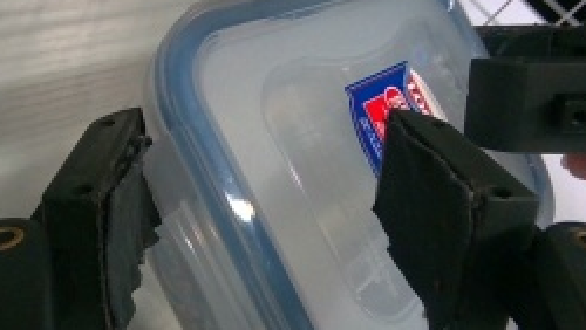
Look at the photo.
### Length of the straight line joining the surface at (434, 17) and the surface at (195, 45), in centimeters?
Approximately 9.2 centimeters

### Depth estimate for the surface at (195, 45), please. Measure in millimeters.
Approximately 83 millimeters

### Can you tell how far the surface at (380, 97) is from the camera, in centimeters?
Approximately 11.3 centimeters

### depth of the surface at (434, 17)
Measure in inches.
Approximately 6.0 inches

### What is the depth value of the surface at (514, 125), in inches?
Approximately 4.7 inches

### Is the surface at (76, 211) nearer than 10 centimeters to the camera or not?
Yes

